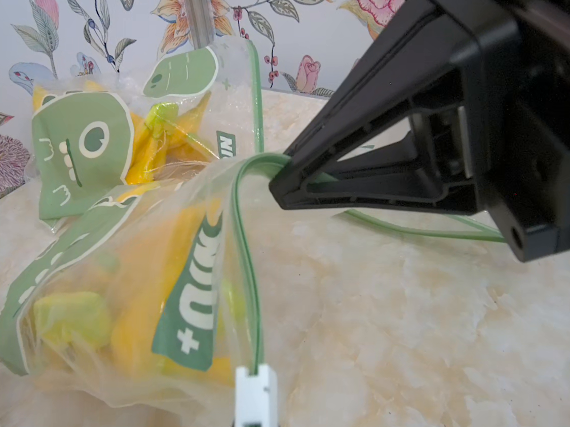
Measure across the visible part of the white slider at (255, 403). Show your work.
True span ≈ 1.1 cm
Edges: (235, 403), (277, 403)
Apparent span = 277 - 235 = 42 px
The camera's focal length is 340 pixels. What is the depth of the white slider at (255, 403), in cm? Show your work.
Depth = focal length * true span / apparent span = 340 * 1.1 / 42 = 8.9 cm
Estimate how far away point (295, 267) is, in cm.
34.5
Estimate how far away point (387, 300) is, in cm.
30.6
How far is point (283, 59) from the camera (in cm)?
68.1
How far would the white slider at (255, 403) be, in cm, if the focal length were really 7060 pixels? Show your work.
Depth = focal length * true span / apparent span = 7060 * 1.1 / 42 = 184.9 cm
